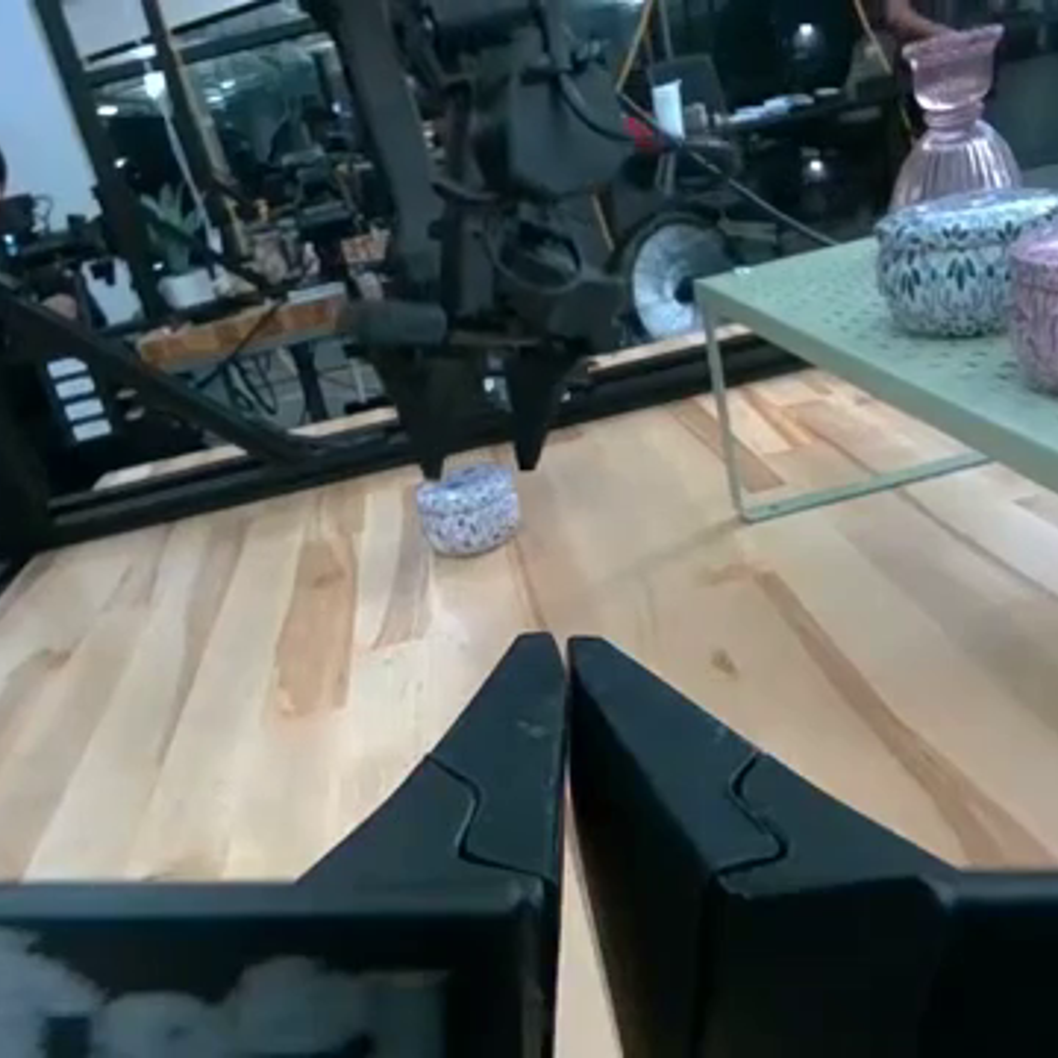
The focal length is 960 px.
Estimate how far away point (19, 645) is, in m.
0.606
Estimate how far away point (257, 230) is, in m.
2.047
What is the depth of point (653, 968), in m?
0.072
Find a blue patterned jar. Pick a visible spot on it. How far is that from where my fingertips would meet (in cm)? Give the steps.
Where the fingertips would meet: pixel (583, 691), depth ≈ 10.9 cm
Blue patterned jar: pixel (947, 236), depth ≈ 30.6 cm
Ahead = object depth − fingertip depth = 30.6 − 10.9 = 19.7 cm
Right of the fingertips ≈ 13.7 cm
Down from the fingertips ≈ -11.3 cm
Straight-line distance = √(ahead² + right² + down²) = √(19.7² + 13.7² + (-11.3)²) = 26.5 cm
